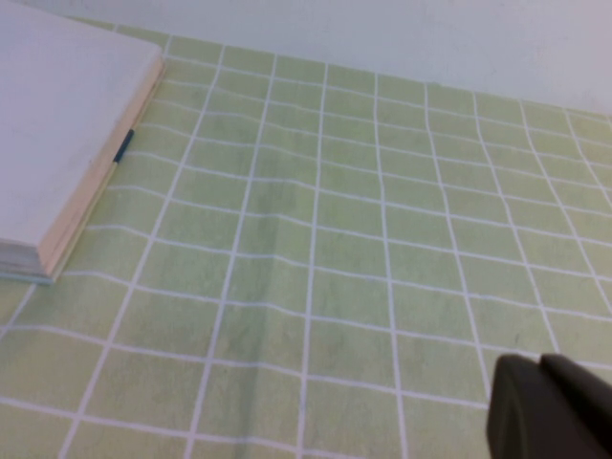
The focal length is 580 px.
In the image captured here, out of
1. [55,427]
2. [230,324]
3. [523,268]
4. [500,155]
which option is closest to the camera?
[55,427]

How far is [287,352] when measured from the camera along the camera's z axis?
0.971 ft

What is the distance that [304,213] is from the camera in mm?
387

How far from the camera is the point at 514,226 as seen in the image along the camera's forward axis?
421 millimetres

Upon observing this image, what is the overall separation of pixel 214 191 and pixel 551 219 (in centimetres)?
25.0

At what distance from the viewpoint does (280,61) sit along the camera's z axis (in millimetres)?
562

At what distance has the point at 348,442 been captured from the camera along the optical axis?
265mm

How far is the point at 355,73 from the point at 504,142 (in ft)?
0.524

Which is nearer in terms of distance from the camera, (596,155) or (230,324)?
(230,324)

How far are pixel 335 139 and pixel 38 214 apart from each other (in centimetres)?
24.5

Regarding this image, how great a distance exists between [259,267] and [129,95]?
0.171 m

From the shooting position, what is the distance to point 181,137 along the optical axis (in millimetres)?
429

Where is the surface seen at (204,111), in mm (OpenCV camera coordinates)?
(-80, -105, 465)

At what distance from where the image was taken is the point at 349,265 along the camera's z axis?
14.00 inches

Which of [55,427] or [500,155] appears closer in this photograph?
[55,427]

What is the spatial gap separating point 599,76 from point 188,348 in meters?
0.512

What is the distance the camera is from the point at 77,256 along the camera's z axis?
0.316 m

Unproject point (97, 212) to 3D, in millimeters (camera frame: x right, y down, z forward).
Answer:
(-123, -18, 347)

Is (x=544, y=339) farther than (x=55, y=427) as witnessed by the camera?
Yes

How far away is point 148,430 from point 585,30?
53.4cm

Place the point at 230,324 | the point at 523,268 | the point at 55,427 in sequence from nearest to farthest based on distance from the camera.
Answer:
the point at 55,427 → the point at 230,324 → the point at 523,268

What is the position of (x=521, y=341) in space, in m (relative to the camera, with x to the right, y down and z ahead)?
(0.124, 0.057, 0.334)

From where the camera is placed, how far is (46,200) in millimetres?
312
